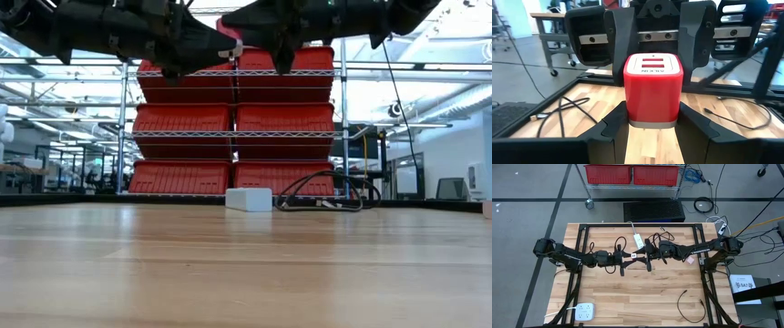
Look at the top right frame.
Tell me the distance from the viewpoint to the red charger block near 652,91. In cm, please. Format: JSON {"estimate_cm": 7.7}
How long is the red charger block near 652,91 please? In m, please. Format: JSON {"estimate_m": 0.047}
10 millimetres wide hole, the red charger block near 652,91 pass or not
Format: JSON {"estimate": false}
